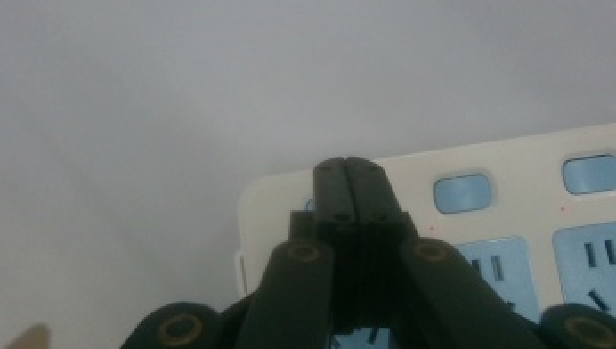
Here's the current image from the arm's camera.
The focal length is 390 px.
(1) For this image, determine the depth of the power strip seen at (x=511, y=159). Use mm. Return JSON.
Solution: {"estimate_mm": 125}
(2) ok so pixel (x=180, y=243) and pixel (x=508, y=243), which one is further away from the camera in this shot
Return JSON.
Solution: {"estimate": "pixel (x=180, y=243)"}
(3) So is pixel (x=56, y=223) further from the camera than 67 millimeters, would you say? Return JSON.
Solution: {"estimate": true}
